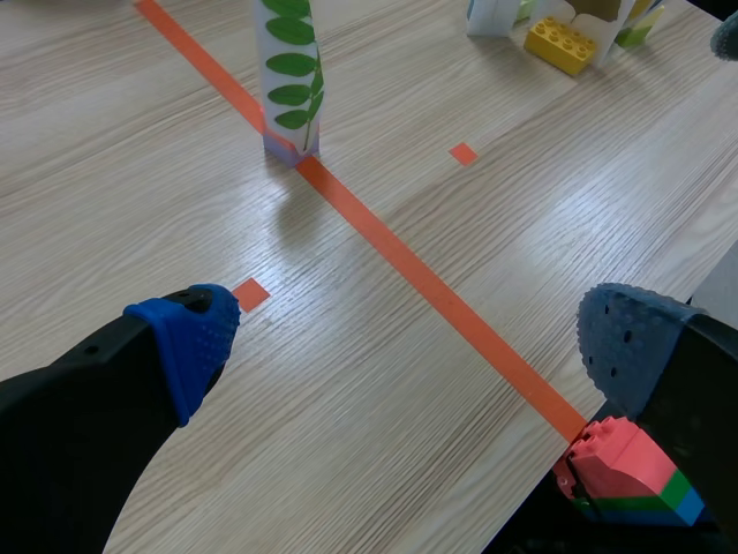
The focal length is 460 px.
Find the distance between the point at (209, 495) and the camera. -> Depth: 24.5 cm.
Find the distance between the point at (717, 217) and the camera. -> Depth: 38.0 cm.
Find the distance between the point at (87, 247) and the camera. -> Depth: 30.3 cm.
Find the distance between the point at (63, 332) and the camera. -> Depth: 27.6 cm.
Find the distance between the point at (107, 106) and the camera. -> Depth: 36.0 cm.
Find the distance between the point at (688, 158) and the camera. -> Depth: 41.0 cm.
